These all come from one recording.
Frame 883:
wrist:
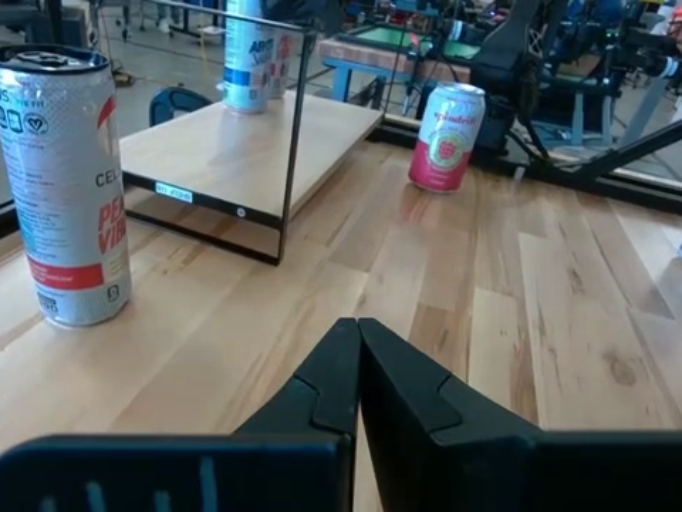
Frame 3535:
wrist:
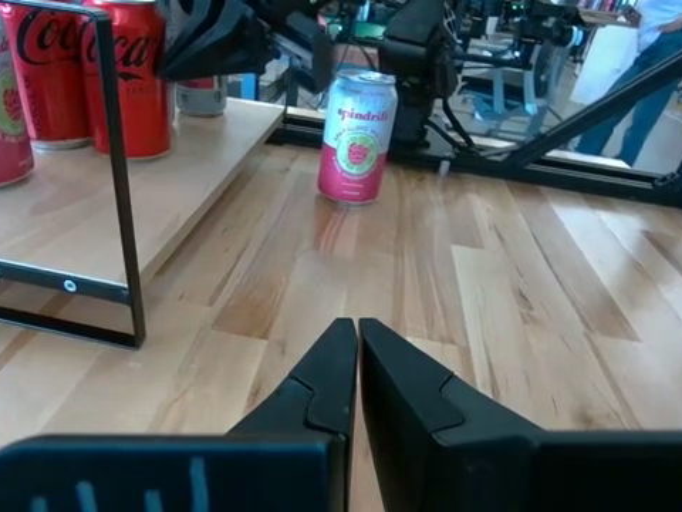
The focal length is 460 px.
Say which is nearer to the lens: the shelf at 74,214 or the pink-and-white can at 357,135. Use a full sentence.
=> Depth-wise, of the shelf at 74,214 and the pink-and-white can at 357,135, the nearer is the shelf.
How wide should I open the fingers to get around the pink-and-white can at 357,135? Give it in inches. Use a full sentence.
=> To grasp the pink-and-white can at 357,135, the gripper must open about 2.6in.
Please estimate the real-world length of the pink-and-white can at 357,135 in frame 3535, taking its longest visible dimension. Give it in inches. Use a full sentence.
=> The span of the pink-and-white can at 357,135 in frame 3535 along its longest direction is 4.9in.
